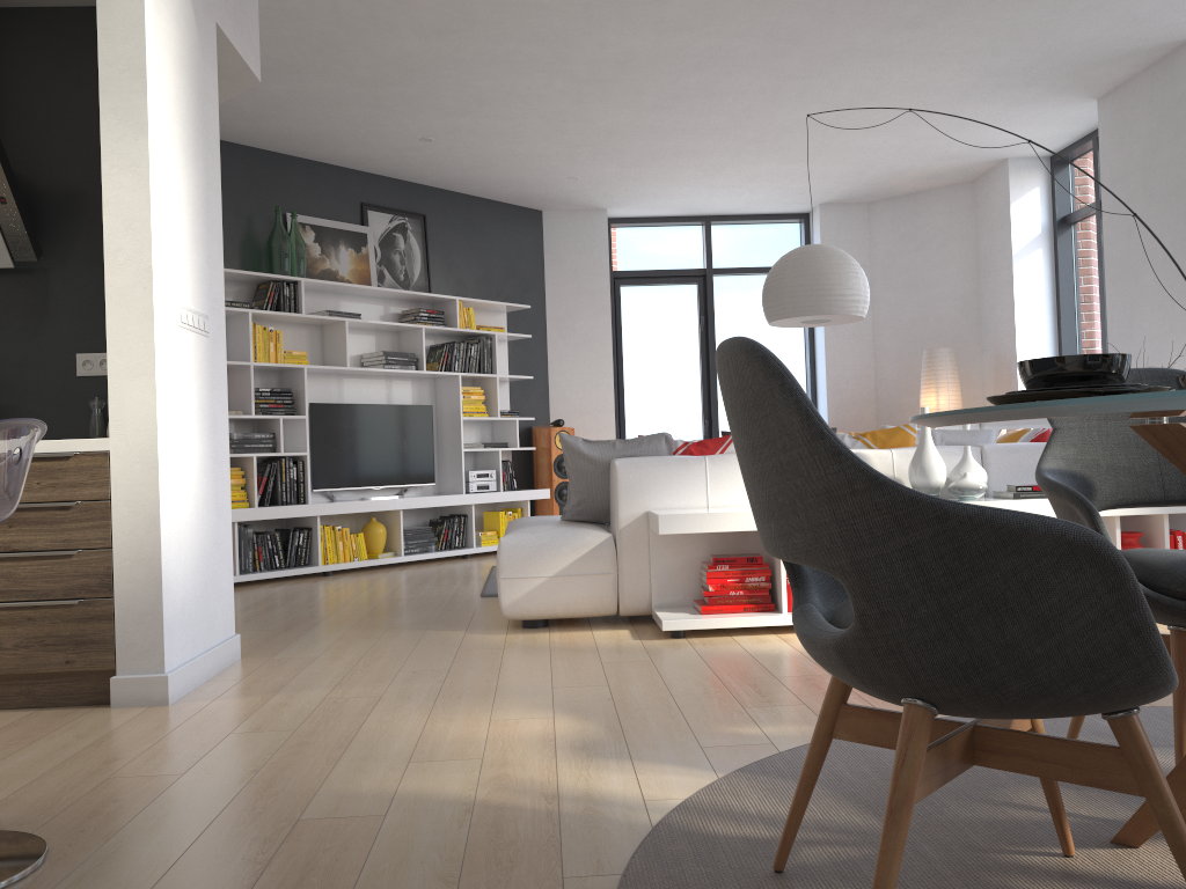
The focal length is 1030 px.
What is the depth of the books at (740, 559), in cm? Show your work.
Edge pixels: (711, 560), (763, 559)
True size ≈ 21.8 cm
Apparent size = √((763 - 711)² + (560 - 559)²) = 52 px
Distance from the camera = focal length · true size / apparent size = 1030 · 21.8 / 52 = 431.8 cm
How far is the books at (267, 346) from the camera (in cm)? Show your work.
Edge pixels: (265, 326), (266, 362)
True size ≈ 24.2 cm
Apparent size = √((266 - 265)² + (362 - 326)²) = 36 px
Distance from the camera = focal length · true size / apparent size = 1030 · 24.2 / 36 = 692.4 cm
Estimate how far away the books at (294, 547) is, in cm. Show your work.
Edge pixels: (295, 527), (293, 567)
True size ≈ 27.3 cm
Apparent size = √((295 - 293)² + (567 - 527)²) = 40 px
Distance from the camera = focal length · true size / apparent size = 1030 · 27.3 / 40 = 703.0 cm
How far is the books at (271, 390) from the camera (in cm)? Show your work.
Edge pixels: (254, 390), (292, 390)
True size ≈ 25.5 cm
Apparent size = 292 - 254 = 38 px
Distance from the camera = focal length · true size / apparent size = 1030 · 25.5 / 38 = 691.2 cm
